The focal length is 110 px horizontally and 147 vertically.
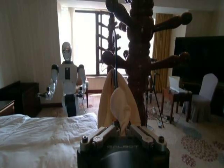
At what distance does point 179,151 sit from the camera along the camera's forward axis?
6.951 feet

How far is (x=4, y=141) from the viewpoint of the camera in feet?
4.042

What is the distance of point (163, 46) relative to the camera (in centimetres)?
452.5

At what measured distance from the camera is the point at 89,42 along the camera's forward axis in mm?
4417

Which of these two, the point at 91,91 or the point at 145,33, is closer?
the point at 145,33

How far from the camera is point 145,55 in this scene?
14.26 inches

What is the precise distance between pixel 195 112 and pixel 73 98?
9.970 feet

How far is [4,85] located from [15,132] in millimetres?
1995

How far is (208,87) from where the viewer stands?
9.962 ft

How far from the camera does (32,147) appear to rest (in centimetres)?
117.4

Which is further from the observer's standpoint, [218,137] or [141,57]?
[218,137]

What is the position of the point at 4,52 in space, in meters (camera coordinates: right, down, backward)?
(-2.608, -0.603, -2.716)

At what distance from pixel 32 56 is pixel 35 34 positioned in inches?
18.20

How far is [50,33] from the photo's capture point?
3155mm

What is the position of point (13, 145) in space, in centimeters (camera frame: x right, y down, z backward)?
(-104.5, 46.9, -118.6)

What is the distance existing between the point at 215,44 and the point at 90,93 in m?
4.116
